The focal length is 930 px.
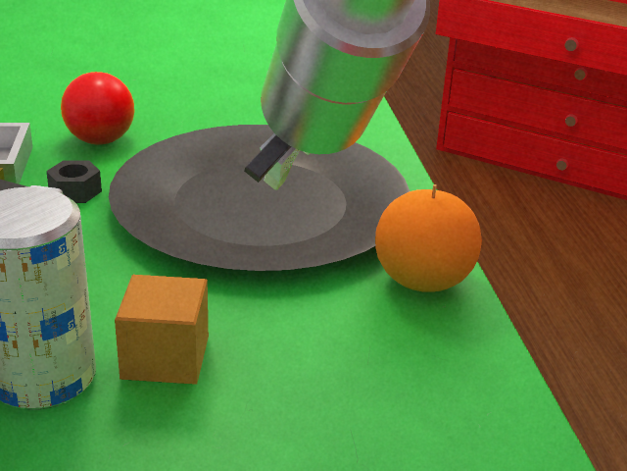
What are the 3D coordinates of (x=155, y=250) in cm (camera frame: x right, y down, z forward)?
(-12.3, 1.2, 72.2)

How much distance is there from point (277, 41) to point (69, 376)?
248 millimetres

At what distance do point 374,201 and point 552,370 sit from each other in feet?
3.180

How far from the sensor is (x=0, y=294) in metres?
0.517

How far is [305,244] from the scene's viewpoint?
72.5 centimetres

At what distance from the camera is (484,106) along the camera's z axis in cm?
224.2

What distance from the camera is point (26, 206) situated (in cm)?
53.1

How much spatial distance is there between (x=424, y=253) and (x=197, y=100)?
1.344 ft

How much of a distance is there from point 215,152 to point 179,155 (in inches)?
1.31

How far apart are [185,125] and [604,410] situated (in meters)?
0.968

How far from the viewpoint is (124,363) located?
1.914ft

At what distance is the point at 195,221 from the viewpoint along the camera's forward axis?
75.5 centimetres

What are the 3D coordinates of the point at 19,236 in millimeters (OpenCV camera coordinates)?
(-159, 1, 504)

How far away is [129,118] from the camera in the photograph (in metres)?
0.856

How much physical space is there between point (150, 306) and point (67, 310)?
57mm

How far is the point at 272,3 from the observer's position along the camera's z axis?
1.258 meters

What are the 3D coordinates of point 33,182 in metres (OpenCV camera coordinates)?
(-0.243, -0.046, 0.808)

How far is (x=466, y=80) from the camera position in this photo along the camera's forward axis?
2.235 meters
